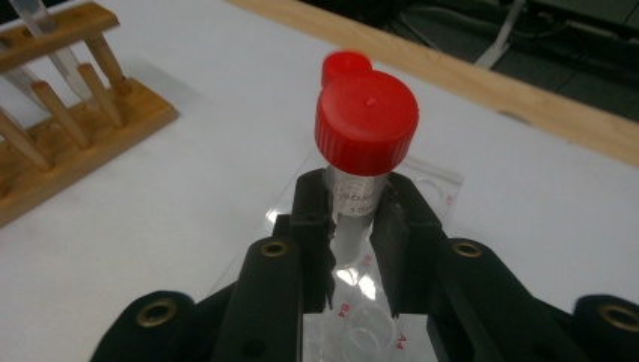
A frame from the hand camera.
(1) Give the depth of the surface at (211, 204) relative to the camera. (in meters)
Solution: 0.242 meters.
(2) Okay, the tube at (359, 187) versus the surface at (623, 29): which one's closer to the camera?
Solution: The tube at (359, 187).
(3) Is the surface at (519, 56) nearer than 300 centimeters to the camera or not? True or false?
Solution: True.
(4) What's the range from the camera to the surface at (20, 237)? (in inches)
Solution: 8.8 inches.
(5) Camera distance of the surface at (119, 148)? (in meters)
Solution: 0.266 meters.
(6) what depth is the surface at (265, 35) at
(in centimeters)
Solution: 38.9 centimeters.
